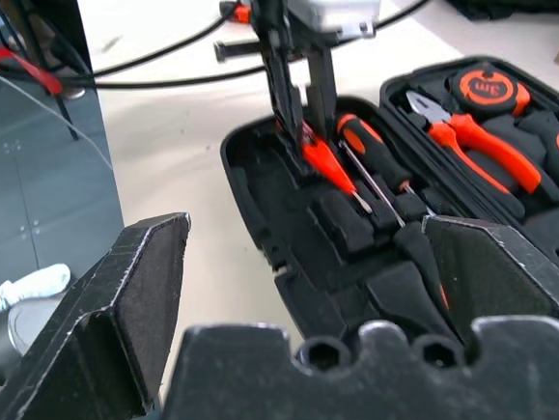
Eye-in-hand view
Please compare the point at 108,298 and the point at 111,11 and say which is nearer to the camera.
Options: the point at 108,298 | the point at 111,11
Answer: the point at 108,298
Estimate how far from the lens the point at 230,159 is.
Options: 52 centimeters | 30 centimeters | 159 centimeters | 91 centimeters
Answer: 30 centimeters
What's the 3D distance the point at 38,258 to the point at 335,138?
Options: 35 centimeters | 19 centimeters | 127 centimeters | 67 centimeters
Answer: 127 centimeters
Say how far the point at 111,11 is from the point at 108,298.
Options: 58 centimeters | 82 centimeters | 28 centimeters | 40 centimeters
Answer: 58 centimeters
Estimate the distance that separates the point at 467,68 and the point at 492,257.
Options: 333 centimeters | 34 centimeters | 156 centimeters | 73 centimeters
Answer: 34 centimeters
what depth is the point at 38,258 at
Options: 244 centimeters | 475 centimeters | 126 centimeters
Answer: 126 centimeters
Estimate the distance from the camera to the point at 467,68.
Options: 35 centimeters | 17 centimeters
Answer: 35 centimeters
